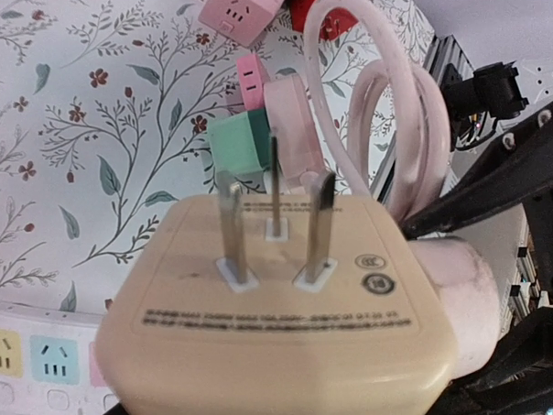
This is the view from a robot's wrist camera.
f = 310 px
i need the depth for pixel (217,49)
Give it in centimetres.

26.6 cm or so.

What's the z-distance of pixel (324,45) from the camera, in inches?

Looks like 13.3 in.

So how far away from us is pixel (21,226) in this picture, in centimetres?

Pixel (21,226) sits about 17.5 cm away.

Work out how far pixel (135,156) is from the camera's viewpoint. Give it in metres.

Maybe 0.224 m.

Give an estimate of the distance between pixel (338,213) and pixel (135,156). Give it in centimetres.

Approximately 20.2 cm.

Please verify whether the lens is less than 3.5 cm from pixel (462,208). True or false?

False

